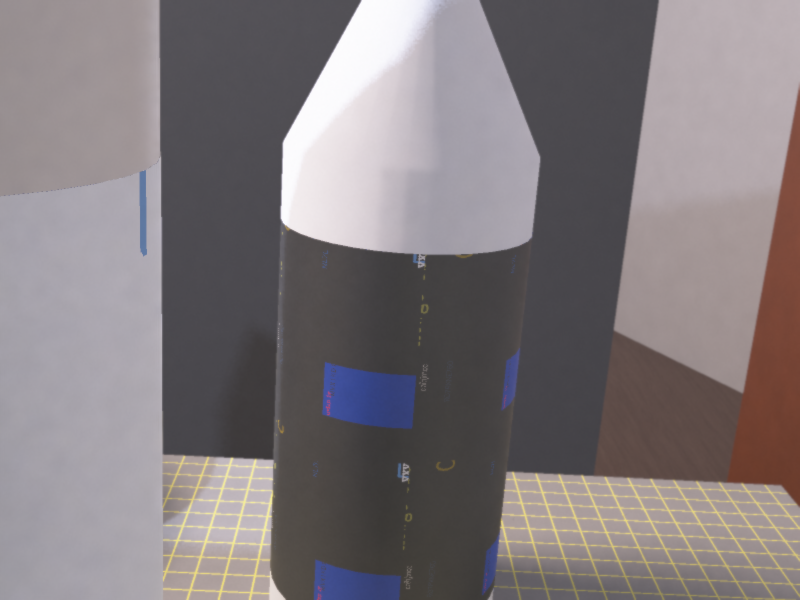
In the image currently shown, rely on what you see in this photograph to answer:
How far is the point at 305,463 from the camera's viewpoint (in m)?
0.253

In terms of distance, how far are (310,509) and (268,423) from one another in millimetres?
476

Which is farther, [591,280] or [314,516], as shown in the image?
[591,280]

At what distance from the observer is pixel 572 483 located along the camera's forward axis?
0.382 m

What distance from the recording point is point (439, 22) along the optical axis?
229mm

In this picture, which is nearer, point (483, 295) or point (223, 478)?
point (483, 295)

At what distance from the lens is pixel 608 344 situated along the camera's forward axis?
712 millimetres

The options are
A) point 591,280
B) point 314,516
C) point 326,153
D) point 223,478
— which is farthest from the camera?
point 591,280

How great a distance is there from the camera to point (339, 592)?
25.7 centimetres

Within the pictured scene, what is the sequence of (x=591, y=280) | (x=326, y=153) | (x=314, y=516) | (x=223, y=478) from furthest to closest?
(x=591, y=280)
(x=223, y=478)
(x=314, y=516)
(x=326, y=153)

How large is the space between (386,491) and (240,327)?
470mm

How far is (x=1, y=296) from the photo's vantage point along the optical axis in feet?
0.393

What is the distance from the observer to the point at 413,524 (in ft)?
0.819

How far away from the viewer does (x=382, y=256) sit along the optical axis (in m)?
0.229

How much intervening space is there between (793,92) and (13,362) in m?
2.864

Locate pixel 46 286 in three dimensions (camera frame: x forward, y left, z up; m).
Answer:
(0.124, 0.045, 0.002)

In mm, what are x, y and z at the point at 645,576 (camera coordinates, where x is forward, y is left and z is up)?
(322, -81, -91)

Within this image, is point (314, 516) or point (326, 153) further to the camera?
point (314, 516)

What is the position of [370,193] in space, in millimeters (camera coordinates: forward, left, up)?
(225, 7, 25)

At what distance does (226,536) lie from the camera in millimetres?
328

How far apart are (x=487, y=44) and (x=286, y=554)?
0.475ft

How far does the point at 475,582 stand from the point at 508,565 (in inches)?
2.31

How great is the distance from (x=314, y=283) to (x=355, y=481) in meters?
0.051
